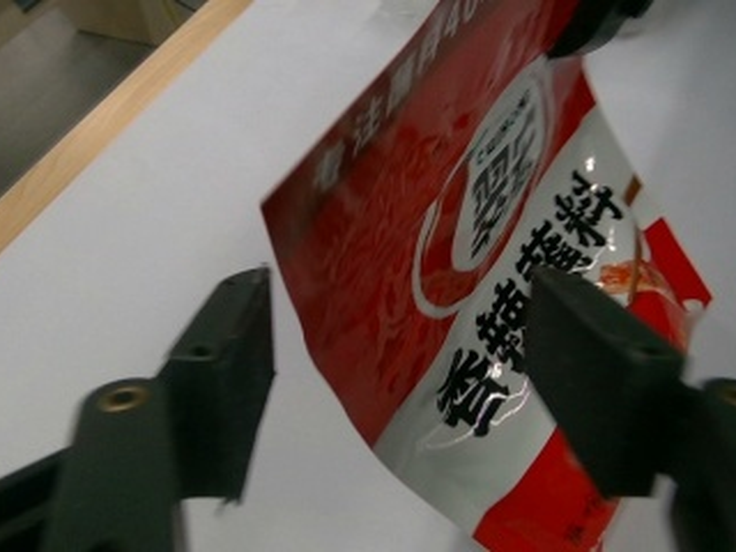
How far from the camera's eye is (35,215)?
0.393 meters

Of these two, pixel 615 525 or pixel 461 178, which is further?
pixel 615 525

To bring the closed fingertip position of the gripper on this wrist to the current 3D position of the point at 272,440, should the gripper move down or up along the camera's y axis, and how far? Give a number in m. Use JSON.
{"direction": "down", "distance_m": 0.073}

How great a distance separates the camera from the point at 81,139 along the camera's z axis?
1.434 feet

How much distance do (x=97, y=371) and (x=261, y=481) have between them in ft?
0.404

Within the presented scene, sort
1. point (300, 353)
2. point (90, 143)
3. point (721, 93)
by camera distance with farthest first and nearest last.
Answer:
point (90, 143) → point (721, 93) → point (300, 353)

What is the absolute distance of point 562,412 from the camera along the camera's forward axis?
0.090 m

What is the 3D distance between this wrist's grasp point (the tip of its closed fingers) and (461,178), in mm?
50

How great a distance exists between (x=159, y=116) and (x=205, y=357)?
388mm

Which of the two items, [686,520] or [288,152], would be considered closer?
[686,520]

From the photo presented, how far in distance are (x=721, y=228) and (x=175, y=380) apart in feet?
0.920

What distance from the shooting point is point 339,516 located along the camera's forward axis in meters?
0.218

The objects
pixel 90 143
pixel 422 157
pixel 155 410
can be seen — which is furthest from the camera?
pixel 90 143

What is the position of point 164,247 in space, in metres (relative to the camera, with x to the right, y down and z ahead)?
(-0.134, -0.019, 0.322)

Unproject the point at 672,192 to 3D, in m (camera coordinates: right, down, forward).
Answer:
(0.163, -0.045, 0.272)

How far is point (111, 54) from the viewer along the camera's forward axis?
1667 millimetres

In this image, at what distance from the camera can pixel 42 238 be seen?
0.349m

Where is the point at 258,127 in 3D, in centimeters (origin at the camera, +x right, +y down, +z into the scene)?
(-8.2, -11.1, 36.9)

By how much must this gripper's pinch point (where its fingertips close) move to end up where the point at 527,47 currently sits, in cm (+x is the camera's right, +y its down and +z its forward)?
(4.0, -7.2, 2.8)

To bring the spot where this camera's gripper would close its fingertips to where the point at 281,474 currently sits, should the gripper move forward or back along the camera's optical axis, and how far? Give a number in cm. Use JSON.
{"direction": "forward", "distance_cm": 11.8}

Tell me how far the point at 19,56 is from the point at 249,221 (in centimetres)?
203.5

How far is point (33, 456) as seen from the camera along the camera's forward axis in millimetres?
259

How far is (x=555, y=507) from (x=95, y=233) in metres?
0.323

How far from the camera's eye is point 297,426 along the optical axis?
24.3cm

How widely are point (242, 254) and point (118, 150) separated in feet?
0.550

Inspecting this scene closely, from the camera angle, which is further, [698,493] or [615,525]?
[615,525]

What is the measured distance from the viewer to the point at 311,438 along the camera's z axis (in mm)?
239
